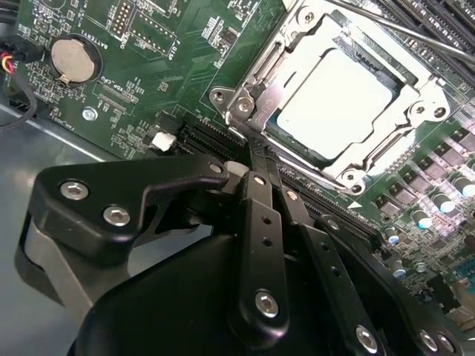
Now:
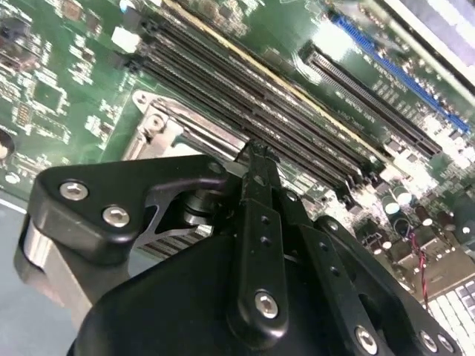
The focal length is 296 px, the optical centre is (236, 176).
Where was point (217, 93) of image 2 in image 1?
out of view
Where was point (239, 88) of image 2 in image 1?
out of view
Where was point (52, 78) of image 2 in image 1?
out of view
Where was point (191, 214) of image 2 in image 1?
moved
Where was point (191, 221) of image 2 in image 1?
moved
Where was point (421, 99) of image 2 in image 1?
out of view
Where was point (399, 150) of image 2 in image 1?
out of view
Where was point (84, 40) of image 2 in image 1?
out of view
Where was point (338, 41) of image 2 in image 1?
out of view
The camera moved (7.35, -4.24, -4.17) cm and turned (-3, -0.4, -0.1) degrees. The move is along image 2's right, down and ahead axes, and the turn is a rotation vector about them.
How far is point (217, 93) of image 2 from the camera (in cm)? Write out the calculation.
In image 1: out of view, so can't triangulate
Depth ≈ 15.2 cm
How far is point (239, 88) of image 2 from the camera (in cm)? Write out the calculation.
In image 1: out of view, so can't triangulate
Depth ≈ 15.0 cm
